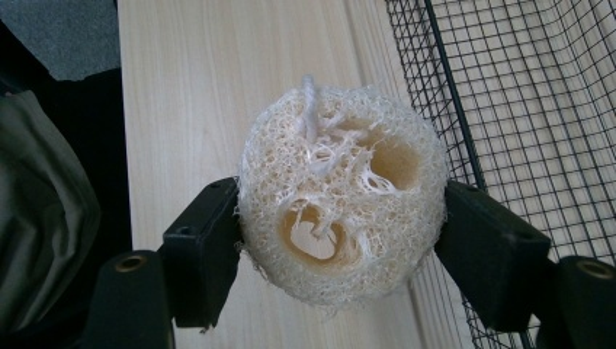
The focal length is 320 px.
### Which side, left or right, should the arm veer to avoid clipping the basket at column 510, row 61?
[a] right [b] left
[b] left

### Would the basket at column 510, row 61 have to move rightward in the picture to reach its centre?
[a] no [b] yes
[a] no

